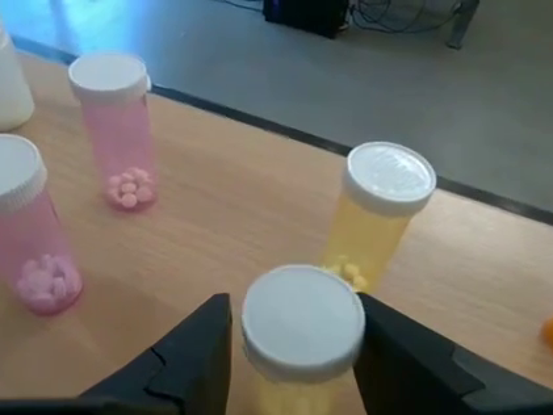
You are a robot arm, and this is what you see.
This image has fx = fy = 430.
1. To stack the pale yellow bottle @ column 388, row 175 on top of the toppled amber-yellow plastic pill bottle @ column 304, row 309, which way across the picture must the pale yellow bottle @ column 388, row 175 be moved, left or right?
left
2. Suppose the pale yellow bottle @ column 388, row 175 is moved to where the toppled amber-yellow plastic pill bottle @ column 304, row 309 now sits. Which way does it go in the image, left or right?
left
